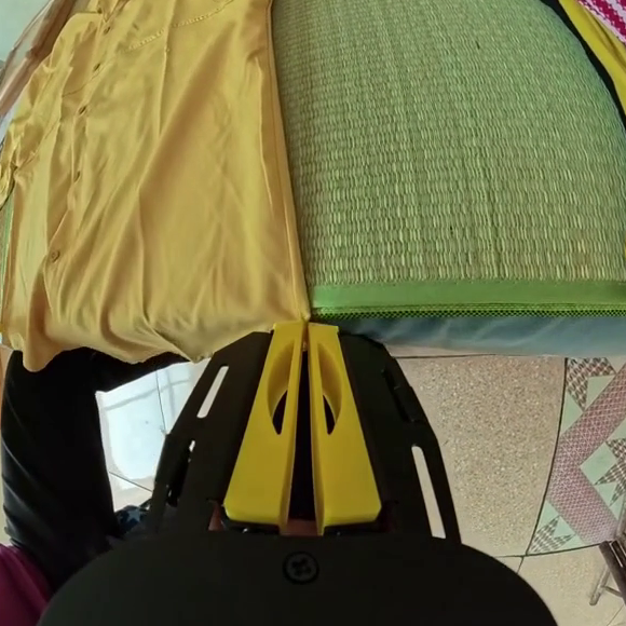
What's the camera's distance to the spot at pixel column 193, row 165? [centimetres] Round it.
29 cm
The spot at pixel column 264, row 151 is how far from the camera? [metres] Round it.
0.25 m
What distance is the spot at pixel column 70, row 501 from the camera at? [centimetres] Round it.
37 cm
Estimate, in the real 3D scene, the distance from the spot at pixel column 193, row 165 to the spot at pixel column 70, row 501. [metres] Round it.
0.58 m
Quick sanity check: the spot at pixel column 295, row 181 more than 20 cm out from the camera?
Yes
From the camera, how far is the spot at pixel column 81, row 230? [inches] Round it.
14 in
